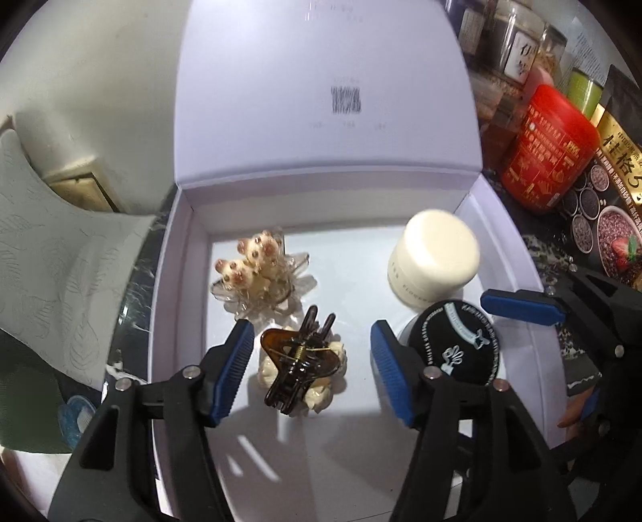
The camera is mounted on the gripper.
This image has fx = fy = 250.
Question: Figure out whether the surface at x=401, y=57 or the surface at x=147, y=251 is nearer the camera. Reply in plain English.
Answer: The surface at x=401, y=57 is the nearer one.

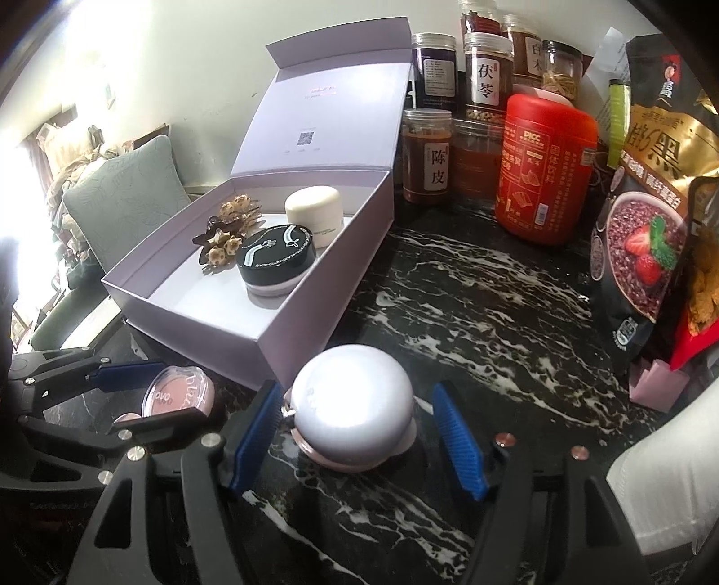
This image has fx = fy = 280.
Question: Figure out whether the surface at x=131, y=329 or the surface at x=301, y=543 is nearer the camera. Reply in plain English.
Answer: The surface at x=301, y=543 is the nearer one.

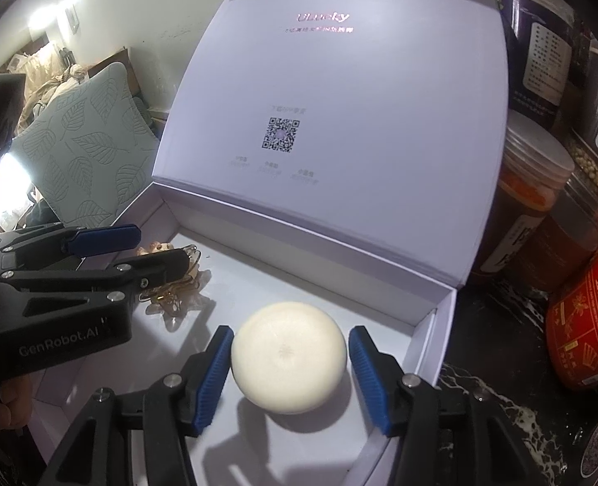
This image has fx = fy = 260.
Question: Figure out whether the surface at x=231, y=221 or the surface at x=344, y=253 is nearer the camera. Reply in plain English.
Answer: The surface at x=344, y=253 is the nearer one.

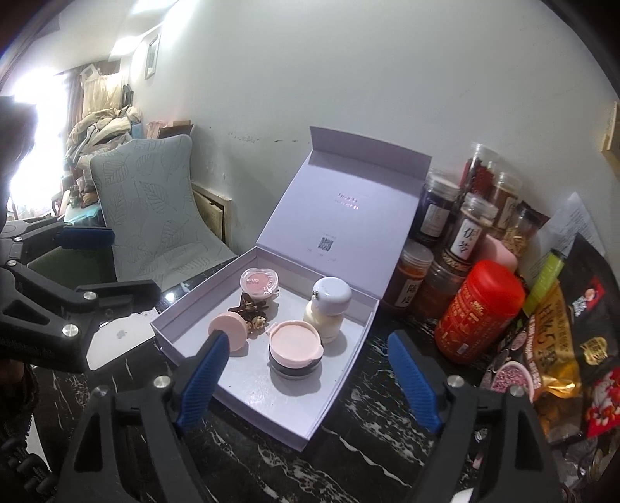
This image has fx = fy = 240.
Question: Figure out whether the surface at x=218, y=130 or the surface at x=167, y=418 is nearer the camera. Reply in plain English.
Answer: The surface at x=167, y=418 is the nearer one.

